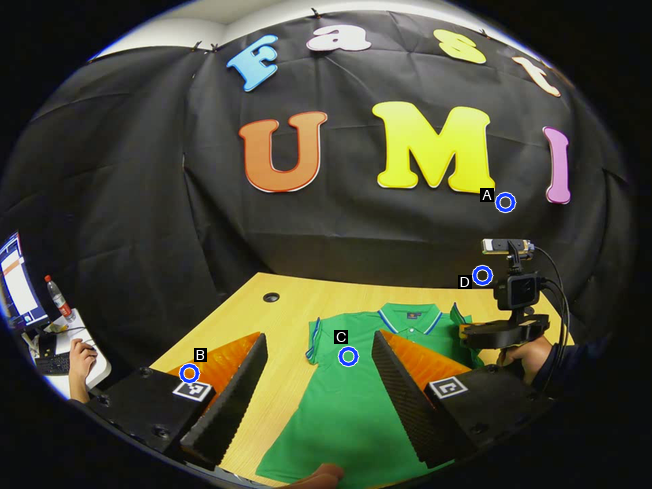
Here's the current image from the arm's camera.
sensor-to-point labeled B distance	8 cm
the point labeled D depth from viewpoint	54 cm
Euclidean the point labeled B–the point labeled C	38 cm
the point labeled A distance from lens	45 cm
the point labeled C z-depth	39 cm
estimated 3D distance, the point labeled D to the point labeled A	27 cm
